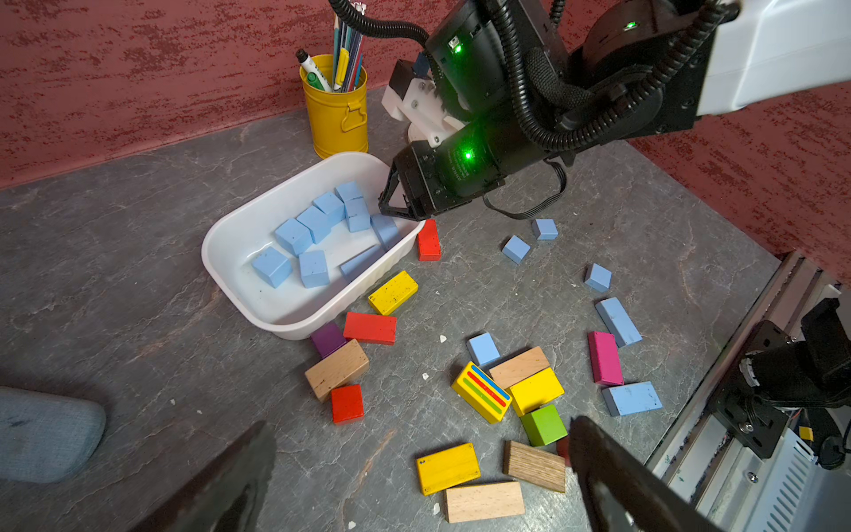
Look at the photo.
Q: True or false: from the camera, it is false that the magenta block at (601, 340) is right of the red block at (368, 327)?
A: false
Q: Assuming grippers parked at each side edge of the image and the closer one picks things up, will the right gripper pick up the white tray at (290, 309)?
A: no
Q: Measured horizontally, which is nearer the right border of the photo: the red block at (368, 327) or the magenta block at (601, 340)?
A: the magenta block
